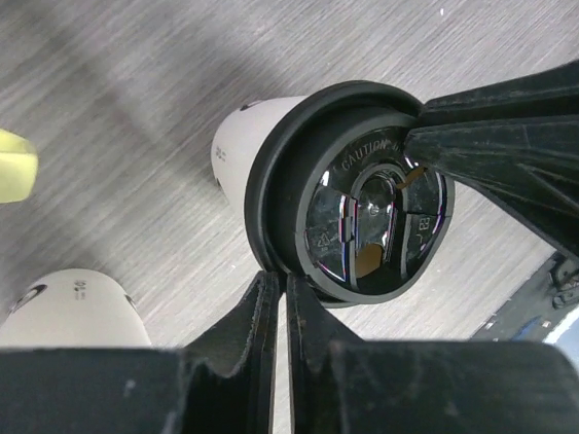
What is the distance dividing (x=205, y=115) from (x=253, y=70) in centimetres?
3.8

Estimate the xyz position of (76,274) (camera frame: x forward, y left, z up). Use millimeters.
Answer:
(212, 113, -30)

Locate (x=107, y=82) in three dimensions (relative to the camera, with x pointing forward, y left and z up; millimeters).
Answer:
(202, 91, 67)

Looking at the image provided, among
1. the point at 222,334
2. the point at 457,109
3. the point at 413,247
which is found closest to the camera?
the point at 222,334

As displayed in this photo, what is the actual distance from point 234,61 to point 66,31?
0.082 meters

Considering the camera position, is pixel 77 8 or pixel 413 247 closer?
pixel 413 247

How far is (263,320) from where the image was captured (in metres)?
0.096

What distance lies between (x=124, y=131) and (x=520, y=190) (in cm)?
18.4

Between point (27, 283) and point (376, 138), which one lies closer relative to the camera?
point (376, 138)

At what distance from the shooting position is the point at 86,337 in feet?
0.488

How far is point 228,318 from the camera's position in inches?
3.80

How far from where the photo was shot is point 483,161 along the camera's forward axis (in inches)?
4.72

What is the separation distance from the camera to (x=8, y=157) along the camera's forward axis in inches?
4.44

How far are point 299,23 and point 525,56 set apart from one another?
19.9cm

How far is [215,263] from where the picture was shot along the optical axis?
0.258m

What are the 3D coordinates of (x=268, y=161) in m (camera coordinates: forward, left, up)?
(0.133, 0.007, 0.018)

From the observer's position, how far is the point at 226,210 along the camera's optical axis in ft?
0.820

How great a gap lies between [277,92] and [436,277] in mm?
219

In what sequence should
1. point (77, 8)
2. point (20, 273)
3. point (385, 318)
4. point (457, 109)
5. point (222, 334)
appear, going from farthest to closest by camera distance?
point (385, 318) > point (20, 273) > point (77, 8) > point (457, 109) > point (222, 334)

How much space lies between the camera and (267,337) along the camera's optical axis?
0.296ft

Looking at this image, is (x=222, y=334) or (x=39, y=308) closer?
(x=222, y=334)

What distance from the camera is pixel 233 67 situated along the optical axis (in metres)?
0.226

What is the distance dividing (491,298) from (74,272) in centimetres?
37.3
